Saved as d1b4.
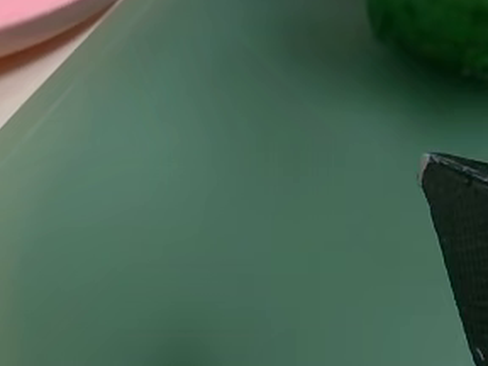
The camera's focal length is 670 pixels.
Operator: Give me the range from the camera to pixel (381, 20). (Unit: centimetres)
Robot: 19.4
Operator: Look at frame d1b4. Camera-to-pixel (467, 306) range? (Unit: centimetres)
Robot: 9.7
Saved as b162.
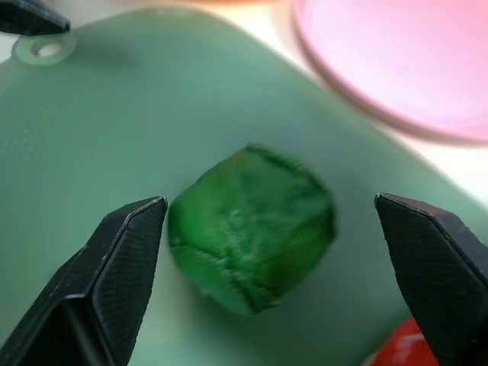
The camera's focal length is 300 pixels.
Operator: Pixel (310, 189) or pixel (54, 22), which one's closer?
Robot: pixel (310, 189)
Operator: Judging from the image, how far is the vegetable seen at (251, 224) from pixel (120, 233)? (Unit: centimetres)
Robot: 3.8
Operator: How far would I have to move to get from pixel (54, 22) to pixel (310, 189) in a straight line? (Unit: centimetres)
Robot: 12.5
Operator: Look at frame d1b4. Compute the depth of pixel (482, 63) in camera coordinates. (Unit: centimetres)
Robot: 19.1
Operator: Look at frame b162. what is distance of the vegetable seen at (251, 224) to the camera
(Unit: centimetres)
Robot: 9.1
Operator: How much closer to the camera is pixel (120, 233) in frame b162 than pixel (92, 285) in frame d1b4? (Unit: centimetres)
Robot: 8.9
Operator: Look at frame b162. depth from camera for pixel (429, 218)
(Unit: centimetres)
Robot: 7.3
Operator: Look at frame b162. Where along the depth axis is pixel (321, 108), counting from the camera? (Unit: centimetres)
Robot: 18.8
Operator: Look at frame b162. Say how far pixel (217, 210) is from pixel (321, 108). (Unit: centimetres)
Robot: 12.4
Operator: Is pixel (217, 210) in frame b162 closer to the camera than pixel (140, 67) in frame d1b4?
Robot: yes
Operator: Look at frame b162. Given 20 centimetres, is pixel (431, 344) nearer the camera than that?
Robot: yes
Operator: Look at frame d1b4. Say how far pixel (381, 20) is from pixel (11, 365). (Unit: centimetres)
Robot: 13.4
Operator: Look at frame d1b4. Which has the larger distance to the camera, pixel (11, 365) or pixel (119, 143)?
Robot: pixel (119, 143)
